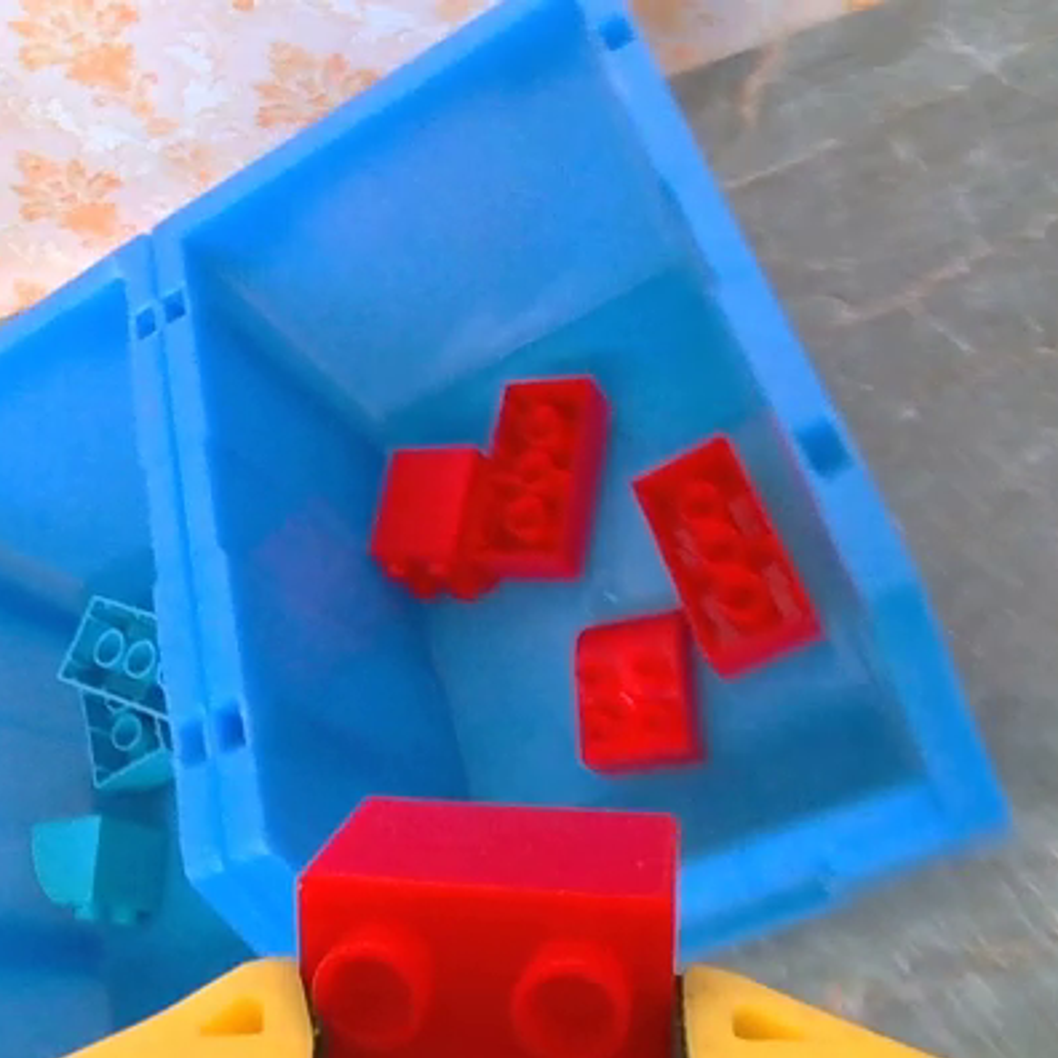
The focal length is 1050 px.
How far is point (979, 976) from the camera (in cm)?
25.7
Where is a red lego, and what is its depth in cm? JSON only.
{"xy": [484, 947], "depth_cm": 8.5}
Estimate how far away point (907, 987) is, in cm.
26.3
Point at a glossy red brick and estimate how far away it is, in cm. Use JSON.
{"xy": [634, 661], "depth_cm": 30.1}
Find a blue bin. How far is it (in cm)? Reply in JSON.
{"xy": [508, 215], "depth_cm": 32.8}
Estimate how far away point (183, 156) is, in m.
0.464
